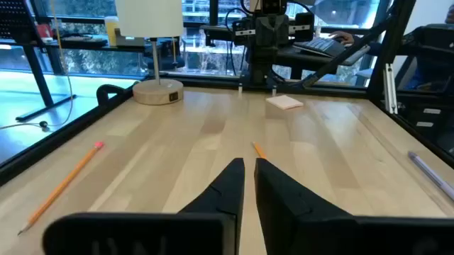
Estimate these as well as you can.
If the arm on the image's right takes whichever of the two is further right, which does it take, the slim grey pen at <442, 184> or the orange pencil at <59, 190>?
the slim grey pen
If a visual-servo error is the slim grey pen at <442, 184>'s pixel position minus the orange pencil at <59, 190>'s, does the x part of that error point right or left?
right
